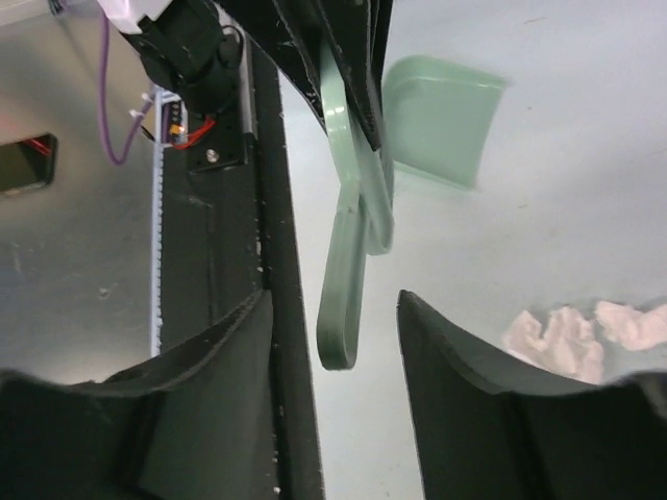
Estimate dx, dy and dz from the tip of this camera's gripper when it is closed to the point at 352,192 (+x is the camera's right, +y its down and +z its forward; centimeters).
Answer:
(0.7, -4.1, 1.1)

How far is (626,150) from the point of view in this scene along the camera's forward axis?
0.409 metres

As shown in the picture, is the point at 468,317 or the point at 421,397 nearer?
the point at 421,397

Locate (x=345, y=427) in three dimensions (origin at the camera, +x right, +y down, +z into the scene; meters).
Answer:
(0.007, 0.162, 0.378)

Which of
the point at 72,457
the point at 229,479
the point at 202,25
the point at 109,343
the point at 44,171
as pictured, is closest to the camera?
the point at 72,457

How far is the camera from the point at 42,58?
606mm

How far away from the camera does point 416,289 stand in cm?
40.4

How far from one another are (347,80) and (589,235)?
34.1cm

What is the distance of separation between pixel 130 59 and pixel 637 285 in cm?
67.9

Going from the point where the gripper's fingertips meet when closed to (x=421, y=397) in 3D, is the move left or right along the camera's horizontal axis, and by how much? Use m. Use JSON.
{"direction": "right", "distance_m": 0.023}

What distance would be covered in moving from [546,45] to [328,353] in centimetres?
49.6

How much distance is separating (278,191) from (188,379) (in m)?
0.414

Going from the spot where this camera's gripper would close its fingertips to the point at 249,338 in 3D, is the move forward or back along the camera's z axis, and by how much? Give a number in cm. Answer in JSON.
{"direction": "back", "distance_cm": 3.9}

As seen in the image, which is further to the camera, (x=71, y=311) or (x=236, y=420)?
(x=71, y=311)

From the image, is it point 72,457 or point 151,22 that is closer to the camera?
point 72,457

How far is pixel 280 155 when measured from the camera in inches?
19.24

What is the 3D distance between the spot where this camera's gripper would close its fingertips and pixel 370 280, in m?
0.268

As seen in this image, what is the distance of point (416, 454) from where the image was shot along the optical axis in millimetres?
360

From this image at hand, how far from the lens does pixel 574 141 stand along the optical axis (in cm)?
42.2

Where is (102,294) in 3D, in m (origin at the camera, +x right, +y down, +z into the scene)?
(-0.270, 0.047, 0.464)

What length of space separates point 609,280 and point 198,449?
410 mm

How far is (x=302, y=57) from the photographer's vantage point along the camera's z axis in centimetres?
14.7

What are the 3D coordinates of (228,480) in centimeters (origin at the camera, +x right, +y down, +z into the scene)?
(-2.5, 5.1, 9.0)

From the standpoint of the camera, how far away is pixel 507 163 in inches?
16.84

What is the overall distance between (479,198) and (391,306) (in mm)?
145

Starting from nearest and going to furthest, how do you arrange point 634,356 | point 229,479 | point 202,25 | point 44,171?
point 229,479 < point 634,356 < point 202,25 < point 44,171

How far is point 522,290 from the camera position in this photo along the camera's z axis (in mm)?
385
